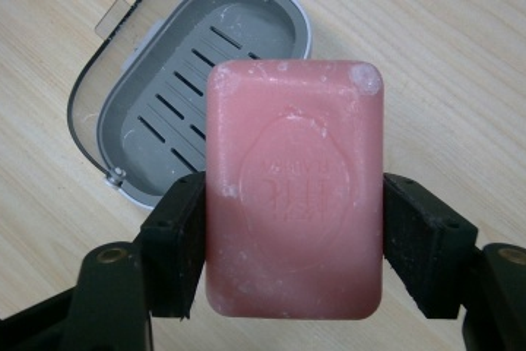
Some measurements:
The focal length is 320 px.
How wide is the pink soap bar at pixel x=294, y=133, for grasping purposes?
0.049 m.

